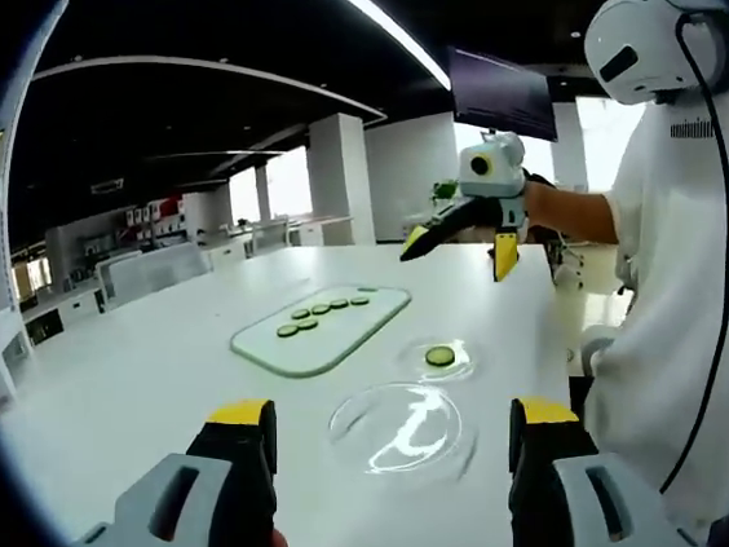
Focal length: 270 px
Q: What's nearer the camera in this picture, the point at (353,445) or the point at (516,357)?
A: the point at (353,445)
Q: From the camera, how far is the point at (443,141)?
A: 458.9 cm
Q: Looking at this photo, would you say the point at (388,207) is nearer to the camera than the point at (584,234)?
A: no
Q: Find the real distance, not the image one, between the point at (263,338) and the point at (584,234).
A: 51.0 cm
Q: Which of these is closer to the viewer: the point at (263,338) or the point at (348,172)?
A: the point at (263,338)
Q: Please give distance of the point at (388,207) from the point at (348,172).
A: 138.2 cm
